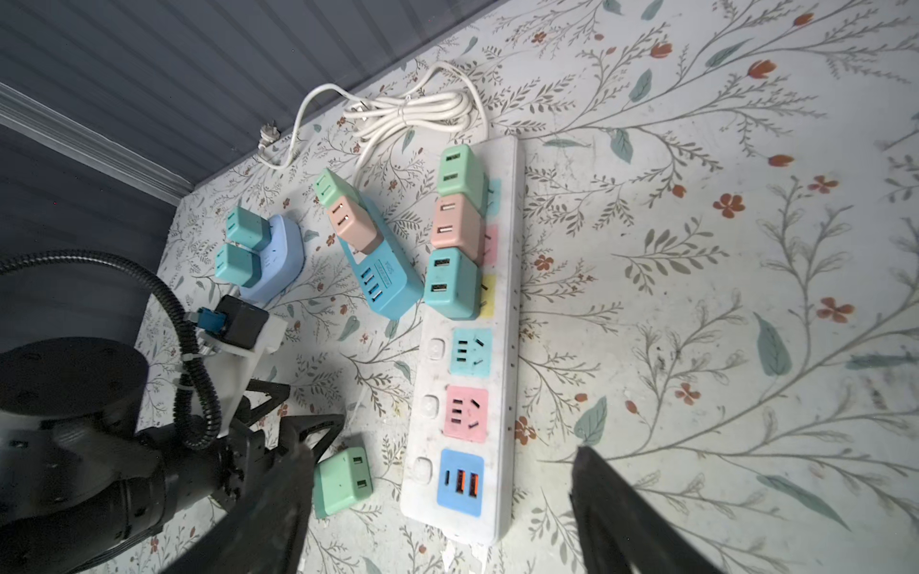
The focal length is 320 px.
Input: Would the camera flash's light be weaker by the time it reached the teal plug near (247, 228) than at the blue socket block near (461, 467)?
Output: yes
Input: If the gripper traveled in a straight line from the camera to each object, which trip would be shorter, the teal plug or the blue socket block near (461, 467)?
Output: the blue socket block
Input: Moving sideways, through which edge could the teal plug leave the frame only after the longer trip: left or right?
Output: right
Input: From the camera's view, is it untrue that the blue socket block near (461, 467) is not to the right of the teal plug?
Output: yes
